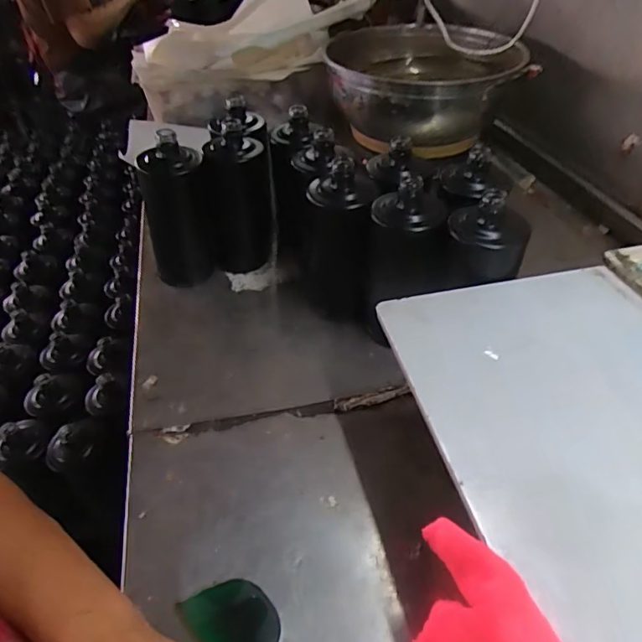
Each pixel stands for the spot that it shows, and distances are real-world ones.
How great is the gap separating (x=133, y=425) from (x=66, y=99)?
1.826 meters

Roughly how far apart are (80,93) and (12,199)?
80.2 cm

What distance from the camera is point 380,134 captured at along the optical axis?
2.731 ft

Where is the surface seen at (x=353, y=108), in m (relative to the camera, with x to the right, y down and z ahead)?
(0.051, -0.337, 0.803)

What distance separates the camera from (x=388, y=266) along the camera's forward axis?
599 millimetres

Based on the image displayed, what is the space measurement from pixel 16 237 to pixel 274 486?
0.952 m

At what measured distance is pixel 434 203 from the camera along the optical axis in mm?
535

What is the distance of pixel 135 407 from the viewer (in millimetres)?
533

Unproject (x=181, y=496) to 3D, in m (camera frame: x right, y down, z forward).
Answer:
(-0.126, 0.158, 0.456)

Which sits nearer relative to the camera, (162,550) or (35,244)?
(162,550)

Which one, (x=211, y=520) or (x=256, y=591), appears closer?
(x=256, y=591)

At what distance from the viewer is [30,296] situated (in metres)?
0.935

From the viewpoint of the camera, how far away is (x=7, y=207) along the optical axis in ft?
3.908

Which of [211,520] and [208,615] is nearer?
[208,615]

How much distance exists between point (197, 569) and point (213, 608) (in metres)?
0.036

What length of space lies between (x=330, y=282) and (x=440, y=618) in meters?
0.410

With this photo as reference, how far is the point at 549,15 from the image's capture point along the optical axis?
0.769 meters

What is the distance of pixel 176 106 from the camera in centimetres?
100.4

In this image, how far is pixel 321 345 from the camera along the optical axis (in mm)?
607

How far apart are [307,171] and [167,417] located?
32.1 centimetres

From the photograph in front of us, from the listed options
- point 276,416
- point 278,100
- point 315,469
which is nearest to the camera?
point 315,469

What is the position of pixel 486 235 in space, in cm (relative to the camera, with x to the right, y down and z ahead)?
(15.7, -8.2, 48.1)

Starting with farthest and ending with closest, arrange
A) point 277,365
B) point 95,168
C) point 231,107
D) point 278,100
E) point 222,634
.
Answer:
point 95,168, point 278,100, point 231,107, point 277,365, point 222,634
